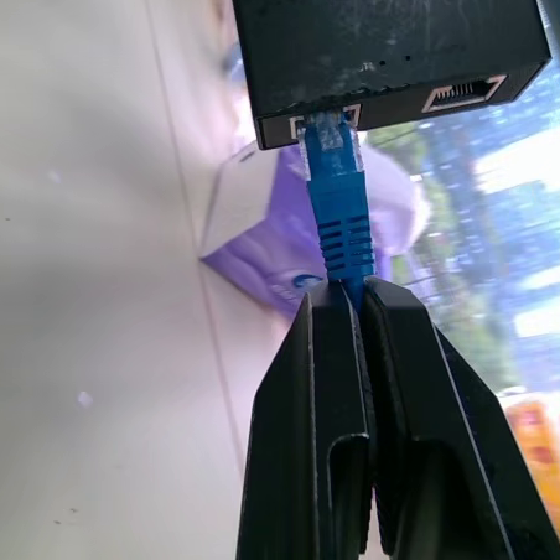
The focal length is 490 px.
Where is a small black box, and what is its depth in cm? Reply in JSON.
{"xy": [404, 42], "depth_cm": 8.6}
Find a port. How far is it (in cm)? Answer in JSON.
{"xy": [476, 92], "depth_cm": 9.1}
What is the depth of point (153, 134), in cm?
35.5
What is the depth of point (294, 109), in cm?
8.8
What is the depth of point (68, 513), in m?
0.18
